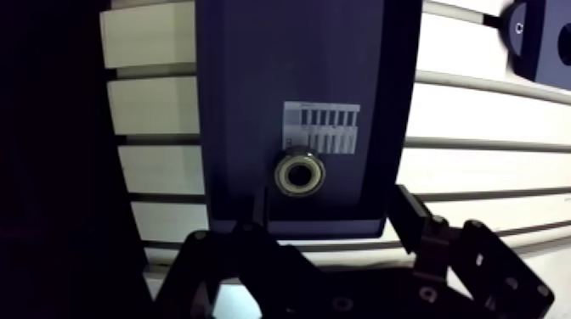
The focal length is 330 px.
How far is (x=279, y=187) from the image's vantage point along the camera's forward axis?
0.219 m

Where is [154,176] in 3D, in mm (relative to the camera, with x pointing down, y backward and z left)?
(11, -237, 90)

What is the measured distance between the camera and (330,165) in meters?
0.226

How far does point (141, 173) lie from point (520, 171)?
13.09 inches

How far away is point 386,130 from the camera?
0.203 meters

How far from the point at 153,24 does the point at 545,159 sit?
1.170 ft

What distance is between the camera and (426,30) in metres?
0.189

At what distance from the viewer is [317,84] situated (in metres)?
0.200

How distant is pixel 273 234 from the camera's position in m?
0.225

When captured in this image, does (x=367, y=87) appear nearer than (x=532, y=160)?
Yes

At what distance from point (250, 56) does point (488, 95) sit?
0.597 ft

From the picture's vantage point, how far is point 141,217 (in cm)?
25.4

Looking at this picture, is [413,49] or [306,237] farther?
[306,237]

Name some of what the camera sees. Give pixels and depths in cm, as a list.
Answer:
- dark blue tray (255, 84): 20.0 cm
- bearing (299, 172): 22.3 cm
- white label (320, 127): 21.3 cm

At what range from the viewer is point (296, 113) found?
0.686 ft

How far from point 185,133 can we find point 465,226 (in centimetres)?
18.3

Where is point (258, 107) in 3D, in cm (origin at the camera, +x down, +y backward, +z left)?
(-3.5, -20.7, 0.9)

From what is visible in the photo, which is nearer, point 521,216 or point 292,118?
point 292,118
